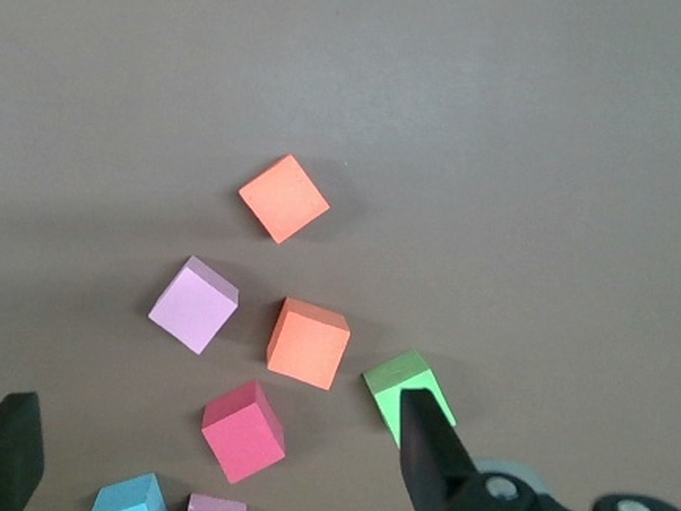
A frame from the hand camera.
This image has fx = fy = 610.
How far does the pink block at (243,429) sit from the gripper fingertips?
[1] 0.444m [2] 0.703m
1

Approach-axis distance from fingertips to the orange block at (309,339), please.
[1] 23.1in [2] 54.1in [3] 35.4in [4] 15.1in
4

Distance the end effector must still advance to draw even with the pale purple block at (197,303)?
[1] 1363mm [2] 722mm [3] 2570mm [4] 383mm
4

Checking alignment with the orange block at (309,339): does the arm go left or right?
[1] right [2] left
1

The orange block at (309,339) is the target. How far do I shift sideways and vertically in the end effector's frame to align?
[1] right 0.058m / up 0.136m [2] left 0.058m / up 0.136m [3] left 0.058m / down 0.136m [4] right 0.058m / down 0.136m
4

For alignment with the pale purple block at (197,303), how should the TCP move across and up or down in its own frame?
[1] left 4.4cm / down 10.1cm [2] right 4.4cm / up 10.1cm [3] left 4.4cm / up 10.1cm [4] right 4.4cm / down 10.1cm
1

